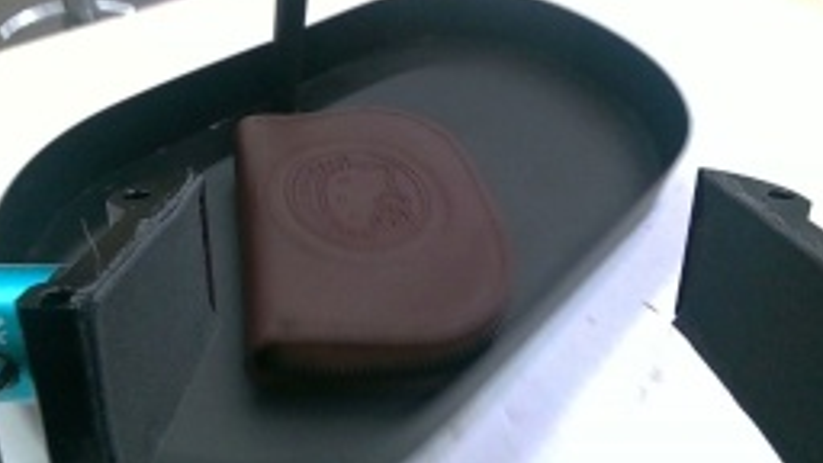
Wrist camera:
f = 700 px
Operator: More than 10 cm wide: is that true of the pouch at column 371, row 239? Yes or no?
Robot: no
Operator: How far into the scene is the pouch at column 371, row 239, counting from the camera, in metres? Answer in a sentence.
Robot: In camera coordinates, the pouch at column 371, row 239 has a depth of 0.217 m.
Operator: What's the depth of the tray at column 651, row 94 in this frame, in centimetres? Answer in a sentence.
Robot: The tray at column 651, row 94 appears at a camera distance of 32.4 cm.
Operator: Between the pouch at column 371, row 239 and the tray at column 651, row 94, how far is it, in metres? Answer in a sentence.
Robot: From the tray at column 651, row 94 to the pouch at column 371, row 239 it is 0.178 m.
